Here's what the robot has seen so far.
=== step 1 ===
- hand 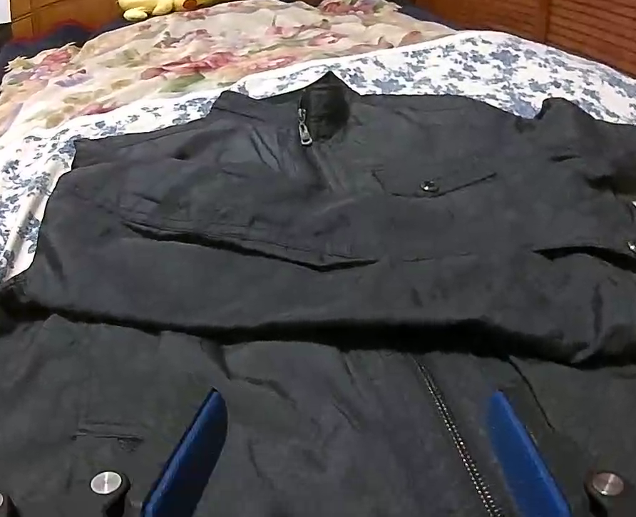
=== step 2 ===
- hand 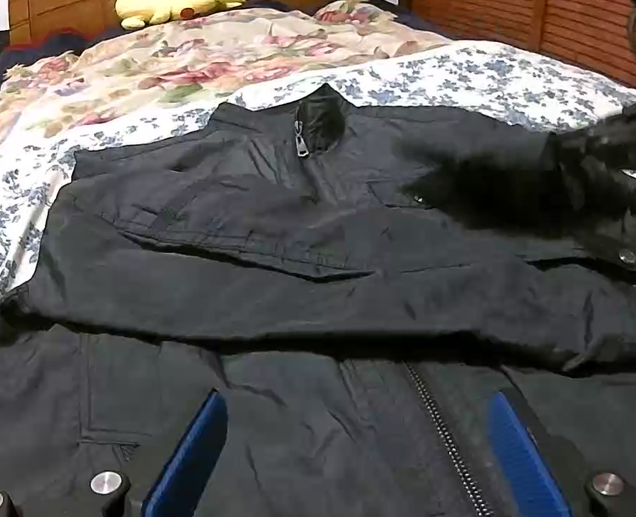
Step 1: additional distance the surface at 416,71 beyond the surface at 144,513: 57 cm
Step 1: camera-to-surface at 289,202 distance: 33 cm
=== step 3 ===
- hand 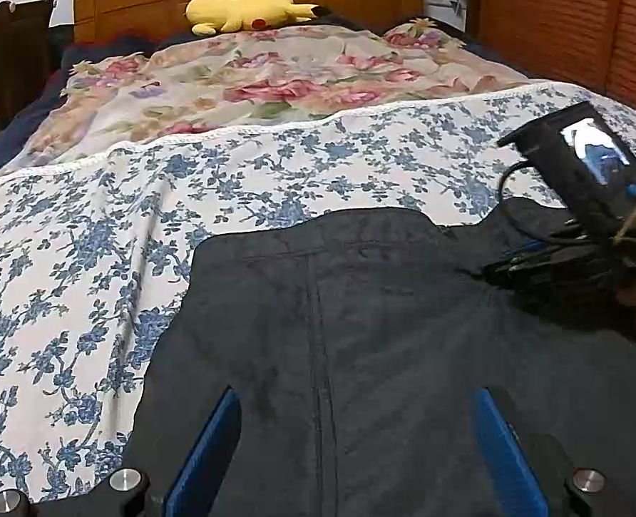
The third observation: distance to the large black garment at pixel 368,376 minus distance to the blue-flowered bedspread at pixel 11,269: -14 cm
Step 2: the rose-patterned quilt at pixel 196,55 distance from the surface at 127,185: 83 cm
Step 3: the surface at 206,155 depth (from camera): 59 cm
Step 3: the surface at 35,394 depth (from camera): 26 cm
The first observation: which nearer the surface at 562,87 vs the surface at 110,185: the surface at 110,185
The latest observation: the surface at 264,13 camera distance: 138 cm
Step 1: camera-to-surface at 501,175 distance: 36 cm
